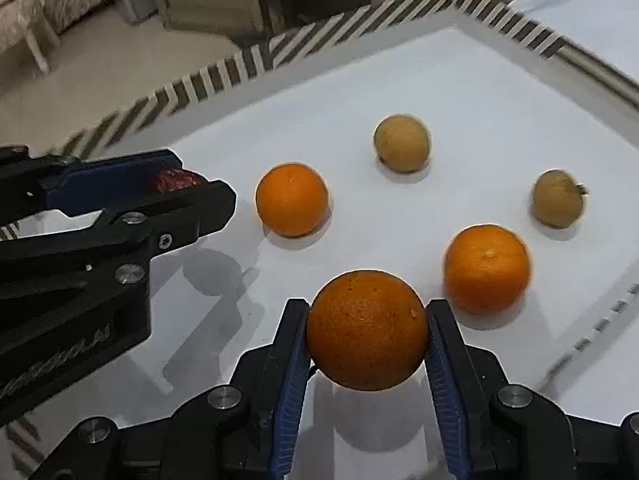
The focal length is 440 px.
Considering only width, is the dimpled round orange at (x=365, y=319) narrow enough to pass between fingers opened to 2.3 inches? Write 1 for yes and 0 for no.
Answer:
1
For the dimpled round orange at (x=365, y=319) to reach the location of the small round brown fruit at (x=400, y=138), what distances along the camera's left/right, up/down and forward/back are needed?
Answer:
Right: 0.7 inches, up: 2.3 inches and forward: 3.9 inches
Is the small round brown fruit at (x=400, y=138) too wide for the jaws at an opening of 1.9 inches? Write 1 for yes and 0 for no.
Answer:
0
